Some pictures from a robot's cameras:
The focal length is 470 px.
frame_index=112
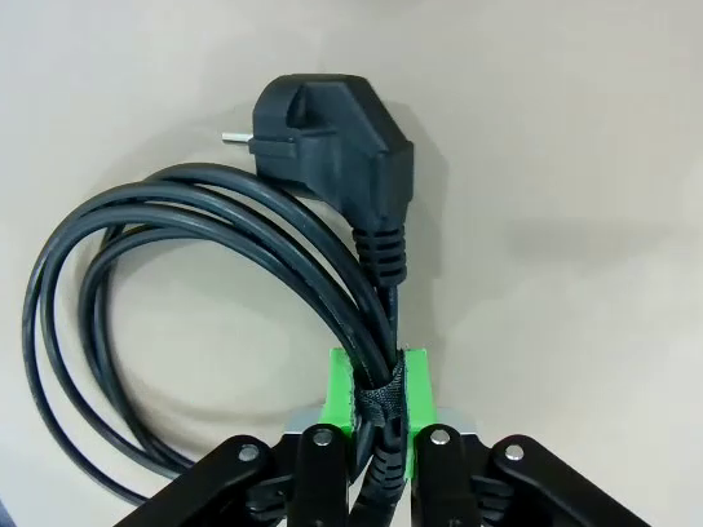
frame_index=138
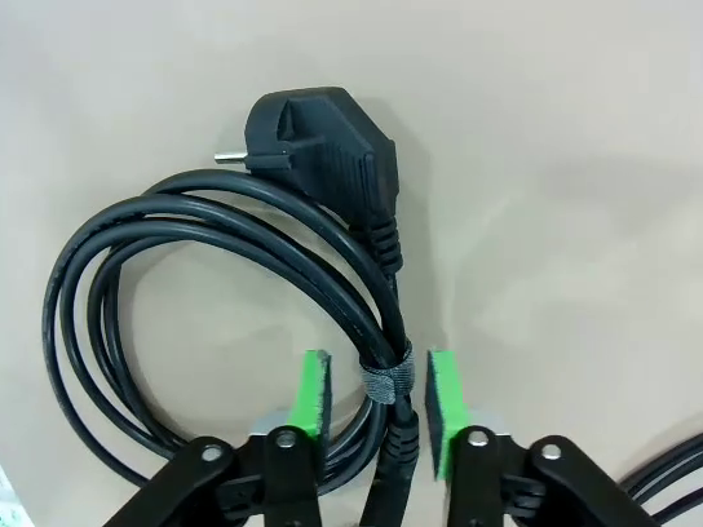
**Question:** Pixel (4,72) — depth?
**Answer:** I'd say 6.6 inches.

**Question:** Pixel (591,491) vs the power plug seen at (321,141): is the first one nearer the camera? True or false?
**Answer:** true

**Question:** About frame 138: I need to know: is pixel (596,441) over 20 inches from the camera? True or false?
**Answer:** false

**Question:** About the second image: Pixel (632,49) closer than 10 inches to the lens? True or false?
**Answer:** true

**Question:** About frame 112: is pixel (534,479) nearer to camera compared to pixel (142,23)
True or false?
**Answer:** true

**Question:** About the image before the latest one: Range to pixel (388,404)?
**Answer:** 5.4 inches, roughly.

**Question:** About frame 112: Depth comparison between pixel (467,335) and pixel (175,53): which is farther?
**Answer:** Pixel (467,335), it's more distant.

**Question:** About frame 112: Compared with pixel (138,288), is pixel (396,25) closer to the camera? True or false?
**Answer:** true

